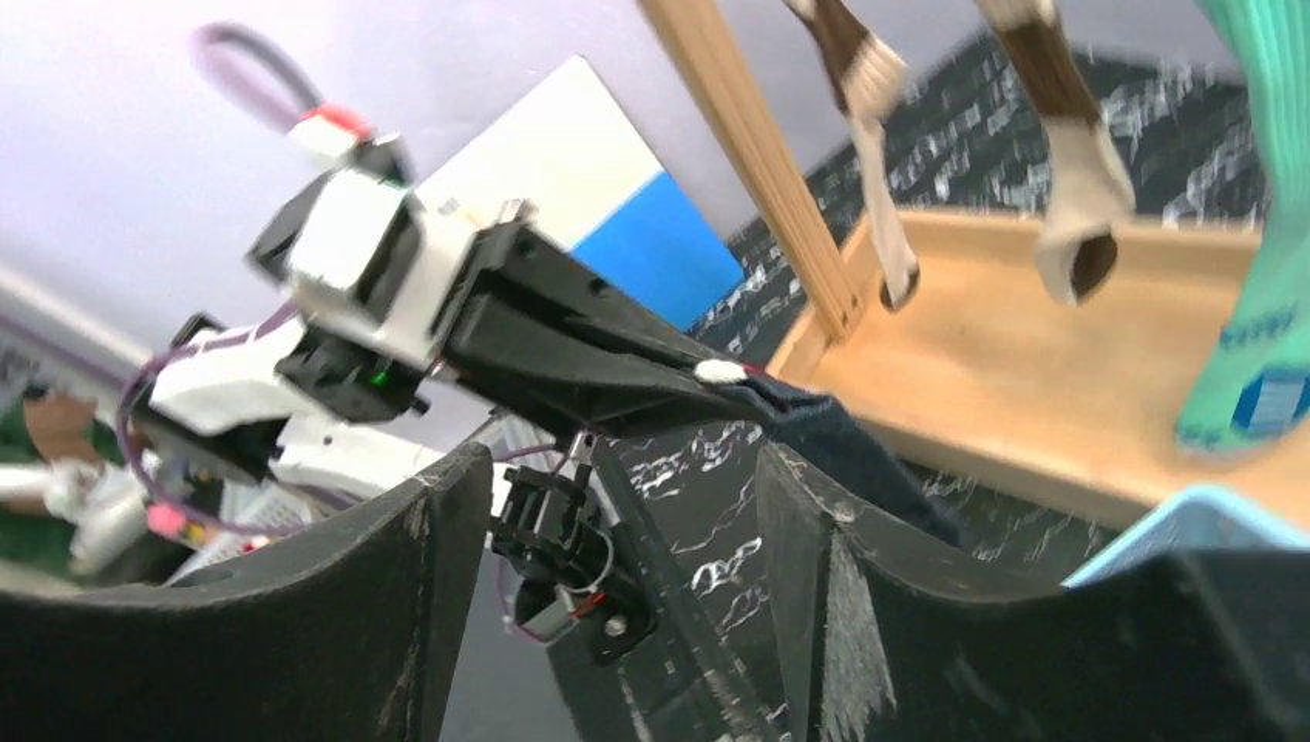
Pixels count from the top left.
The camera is twenty-one inches above the work surface.
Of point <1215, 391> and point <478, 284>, point <1215, 391> is lower.
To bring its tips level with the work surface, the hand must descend seventeen inches.
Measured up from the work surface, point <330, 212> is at eighteen inches.
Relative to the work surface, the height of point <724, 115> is eleven inches.
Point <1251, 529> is three inches above the work surface.
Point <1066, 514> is zero inches above the work surface.
